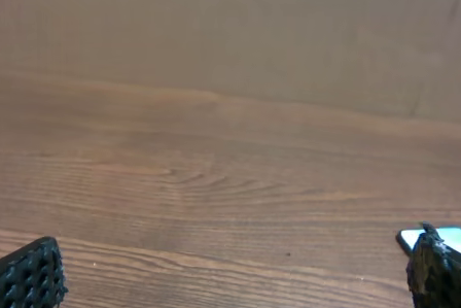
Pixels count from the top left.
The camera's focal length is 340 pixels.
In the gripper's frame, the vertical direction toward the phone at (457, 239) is down.
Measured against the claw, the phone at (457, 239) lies right.
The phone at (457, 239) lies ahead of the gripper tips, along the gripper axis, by 18 centimeters.
